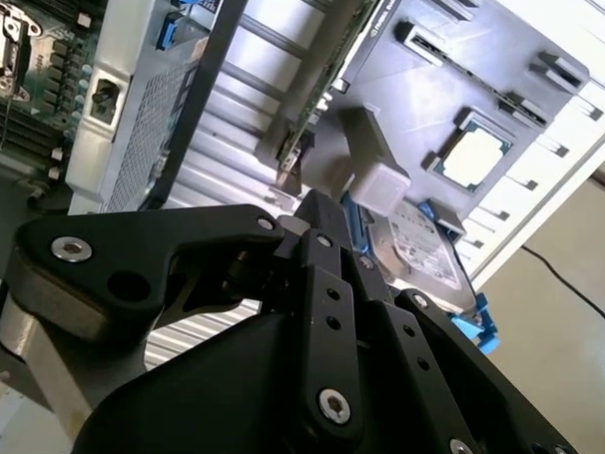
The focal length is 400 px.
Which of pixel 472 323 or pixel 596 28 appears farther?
pixel 596 28

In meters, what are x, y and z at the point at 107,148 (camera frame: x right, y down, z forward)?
(-0.094, -0.038, 0.190)

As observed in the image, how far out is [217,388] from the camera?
0.06m

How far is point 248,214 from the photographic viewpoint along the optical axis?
0.364 ft

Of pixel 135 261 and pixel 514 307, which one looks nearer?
pixel 135 261

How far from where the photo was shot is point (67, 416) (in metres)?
0.06

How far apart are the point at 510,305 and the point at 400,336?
5.693 feet

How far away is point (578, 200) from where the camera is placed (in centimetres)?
135.0

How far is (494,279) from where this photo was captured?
151.9 centimetres

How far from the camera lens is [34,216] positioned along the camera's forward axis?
32.0cm

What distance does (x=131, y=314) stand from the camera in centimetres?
6.5

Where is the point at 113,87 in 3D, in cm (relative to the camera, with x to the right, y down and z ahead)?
(-8.4, -6.2, 17.5)

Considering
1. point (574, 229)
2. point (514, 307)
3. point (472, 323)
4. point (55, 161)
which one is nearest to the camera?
point (472, 323)

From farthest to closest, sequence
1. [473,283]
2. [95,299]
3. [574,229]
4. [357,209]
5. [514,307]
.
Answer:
1. [514,307]
2. [574,229]
3. [473,283]
4. [357,209]
5. [95,299]

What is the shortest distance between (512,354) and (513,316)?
0.24 m

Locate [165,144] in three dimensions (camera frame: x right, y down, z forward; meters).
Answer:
(-0.114, -0.069, 0.329)

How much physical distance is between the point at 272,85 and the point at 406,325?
29.0 centimetres

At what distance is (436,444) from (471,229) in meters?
0.38

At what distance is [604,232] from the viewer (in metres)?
1.42

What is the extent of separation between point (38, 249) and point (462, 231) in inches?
13.78

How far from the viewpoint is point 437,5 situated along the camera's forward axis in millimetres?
299

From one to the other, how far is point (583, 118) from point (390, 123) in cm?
17.5

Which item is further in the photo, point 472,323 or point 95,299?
point 472,323
